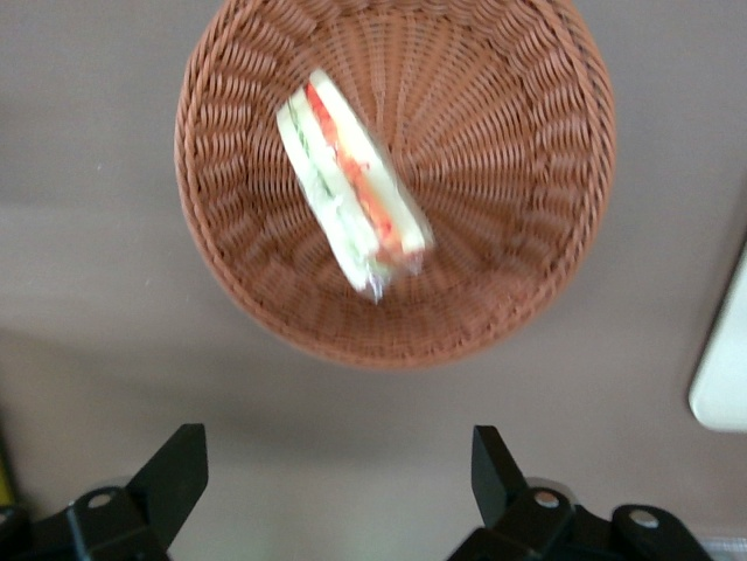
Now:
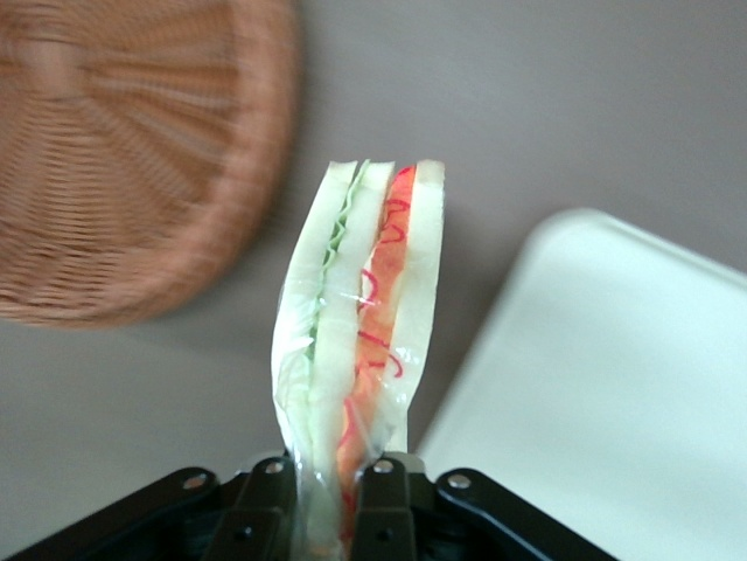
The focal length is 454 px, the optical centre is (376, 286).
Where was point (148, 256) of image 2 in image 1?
[482, 287]
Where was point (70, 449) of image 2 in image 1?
[417, 452]
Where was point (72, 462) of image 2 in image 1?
[420, 461]
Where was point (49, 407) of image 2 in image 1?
[396, 427]
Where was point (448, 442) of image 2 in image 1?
[722, 344]
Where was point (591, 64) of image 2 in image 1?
out of view
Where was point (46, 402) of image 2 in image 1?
[393, 424]
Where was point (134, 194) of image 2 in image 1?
[456, 245]
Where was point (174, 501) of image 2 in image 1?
on the gripper
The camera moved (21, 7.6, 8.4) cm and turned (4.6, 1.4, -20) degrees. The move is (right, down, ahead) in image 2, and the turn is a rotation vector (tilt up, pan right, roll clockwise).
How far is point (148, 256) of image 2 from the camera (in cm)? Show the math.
Same point in image 1: (482, 287)
Lens distortion: small
Corrected for the turn = (482, 287) rotated by (-4.6, -1.4, 20) degrees = (458, 357)
Parallax in x = 458 − 148 = 310 px
Pixels from centre = 458 − 376 = 82 px
Depth = (focal length × move right − pixels from centre × move ahead) / parallax = (454 × 21 − 82 × 8.4) / 310 = (9534 − 688.8) / 310 = 8845.2 / 310 = 28.5 cm
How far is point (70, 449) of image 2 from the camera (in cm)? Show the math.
Same point in image 1: (417, 452)
Lens distortion: small
Corrected for the turn = (417, 452) rotated by (-4.6, -1.4, 20) degrees = (340, 496)
Parallax in x = 340 − 70 = 270 px
Pixels from centre = 340 − 376 = -36 px
Depth = (focal length × move right − pixels from centre × move ahead) / parallax = (454 × 21 − (-36) × 8.4) / 270 = (9534 − (-302.4)) / 270 = 9836.4 / 270 = 36.4 cm
